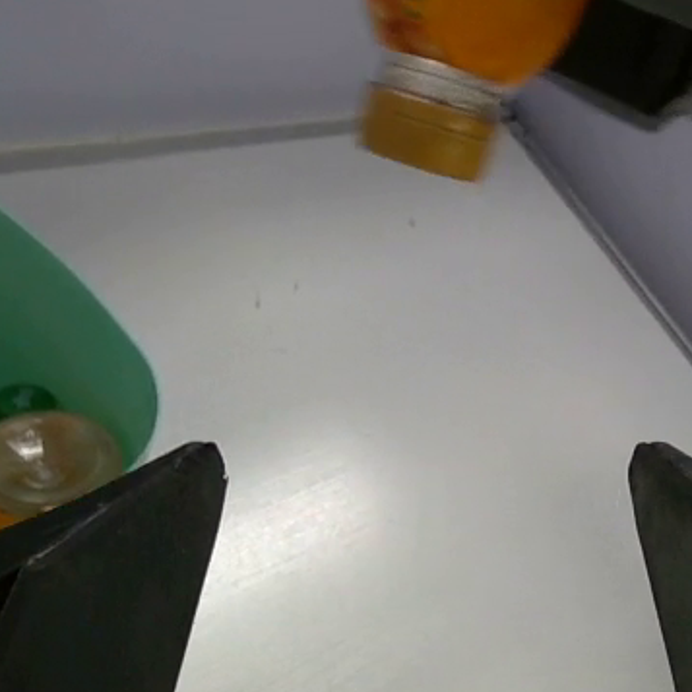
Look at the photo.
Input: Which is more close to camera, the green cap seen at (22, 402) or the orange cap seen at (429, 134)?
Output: orange cap
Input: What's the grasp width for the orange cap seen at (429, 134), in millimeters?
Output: 18
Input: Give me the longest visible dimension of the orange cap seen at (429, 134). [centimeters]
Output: 3.7
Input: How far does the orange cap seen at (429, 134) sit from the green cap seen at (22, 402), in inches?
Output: 11.5
